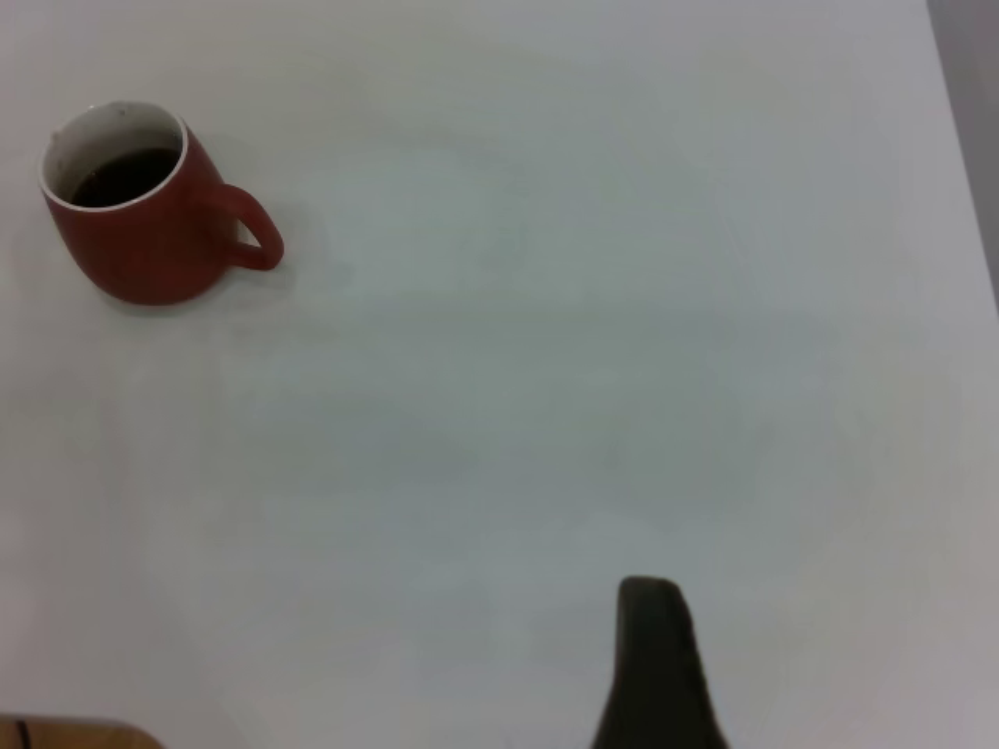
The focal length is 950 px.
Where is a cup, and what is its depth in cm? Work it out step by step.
Position in the image: (149, 233)
Endpoints: (85, 274), (210, 156)
Apparent span = √((210 − 85)² + (274 − 156)²) = 172 px
True span ≈ 9.7 cm
Distance from the camera = focal length × true span / apparent span = 950 × 9.7 / 172 = 53.6 cm
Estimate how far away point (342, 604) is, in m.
0.48
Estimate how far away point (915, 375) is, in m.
0.54
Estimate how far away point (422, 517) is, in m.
0.50
